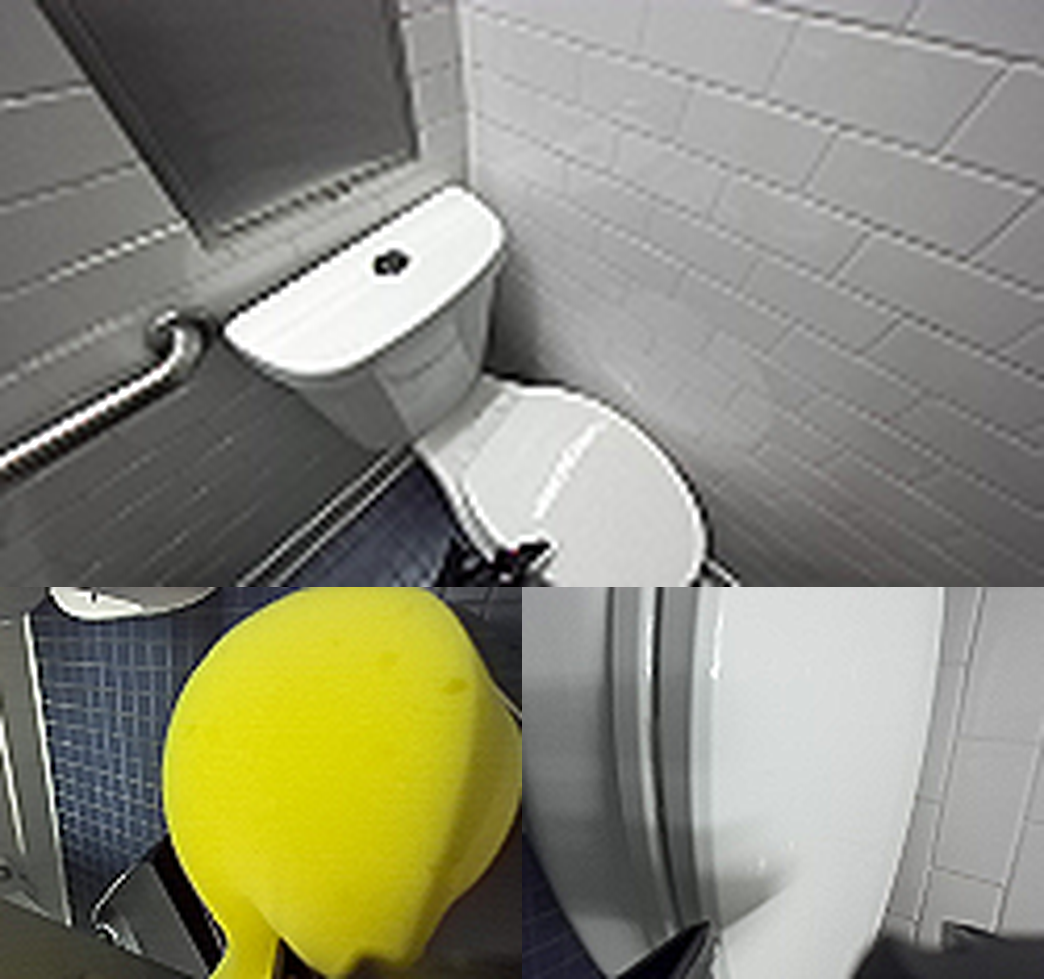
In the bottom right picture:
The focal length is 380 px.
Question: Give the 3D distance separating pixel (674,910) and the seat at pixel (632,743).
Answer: 7.1 centimeters

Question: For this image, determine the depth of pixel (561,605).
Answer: 13.2 centimeters

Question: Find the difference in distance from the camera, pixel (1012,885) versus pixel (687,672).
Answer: 31.4 centimeters

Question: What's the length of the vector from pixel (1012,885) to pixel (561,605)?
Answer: 49.1 centimeters

